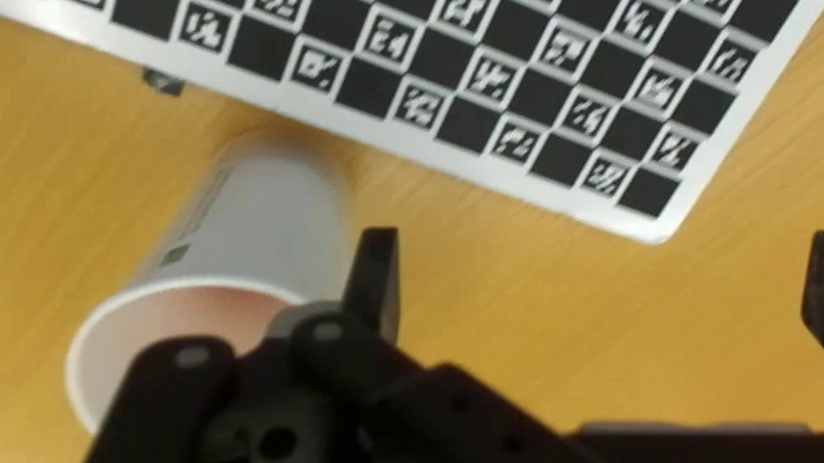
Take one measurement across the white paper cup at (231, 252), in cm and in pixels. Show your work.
True size ≈ 10.6 cm
Endpoints: (71, 346), (342, 188)
Apparent size = sqrt((342 - 71)^2 + (346 - 188)^2) = 314 px
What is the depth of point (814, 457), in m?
0.091
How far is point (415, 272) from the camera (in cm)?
34.8
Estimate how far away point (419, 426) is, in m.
0.087
